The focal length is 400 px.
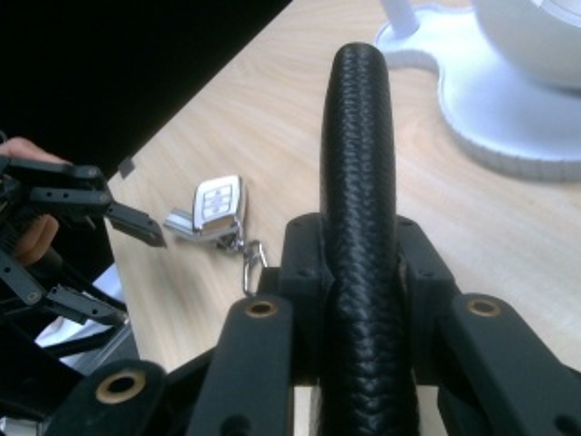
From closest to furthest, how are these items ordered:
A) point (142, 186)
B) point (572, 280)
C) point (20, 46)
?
point (572, 280) → point (142, 186) → point (20, 46)

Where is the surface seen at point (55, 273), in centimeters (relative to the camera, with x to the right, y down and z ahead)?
(-18.8, 4.4, 32.6)

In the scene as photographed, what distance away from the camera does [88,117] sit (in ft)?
2.01

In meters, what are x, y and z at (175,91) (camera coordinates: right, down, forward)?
(-0.192, -0.212, 0.671)

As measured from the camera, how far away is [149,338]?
0.962ft

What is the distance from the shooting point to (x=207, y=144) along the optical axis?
43.2 centimetres

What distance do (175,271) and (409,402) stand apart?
27.8 cm

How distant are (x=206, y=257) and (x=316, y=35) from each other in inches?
11.13

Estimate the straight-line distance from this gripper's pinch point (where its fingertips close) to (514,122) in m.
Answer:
0.15

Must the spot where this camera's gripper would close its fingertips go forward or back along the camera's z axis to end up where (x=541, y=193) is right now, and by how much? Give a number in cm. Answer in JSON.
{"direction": "forward", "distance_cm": 7.6}

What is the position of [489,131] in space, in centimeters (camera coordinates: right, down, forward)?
(11.0, -4.8, 21.1)

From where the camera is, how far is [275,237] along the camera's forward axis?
0.28 metres

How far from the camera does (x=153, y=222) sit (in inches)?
10.42

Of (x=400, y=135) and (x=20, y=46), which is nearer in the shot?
(x=400, y=135)

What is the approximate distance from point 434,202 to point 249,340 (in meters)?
0.18

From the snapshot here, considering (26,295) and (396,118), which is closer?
(26,295)

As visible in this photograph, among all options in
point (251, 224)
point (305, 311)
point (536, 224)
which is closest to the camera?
point (305, 311)

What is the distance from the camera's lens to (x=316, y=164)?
0.30 metres

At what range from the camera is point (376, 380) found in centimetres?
7.0

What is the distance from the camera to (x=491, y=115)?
217 millimetres

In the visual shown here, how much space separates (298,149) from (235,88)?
0.632ft

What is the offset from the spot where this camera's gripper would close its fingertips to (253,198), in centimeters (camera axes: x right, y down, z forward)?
(-4.5, -2.2, 21.2)

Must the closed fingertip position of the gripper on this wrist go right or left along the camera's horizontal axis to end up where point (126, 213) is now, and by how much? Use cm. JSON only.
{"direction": "left", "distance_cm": 12.1}

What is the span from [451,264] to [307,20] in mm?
387

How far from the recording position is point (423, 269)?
0.08 m

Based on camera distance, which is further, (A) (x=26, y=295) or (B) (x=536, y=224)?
(A) (x=26, y=295)
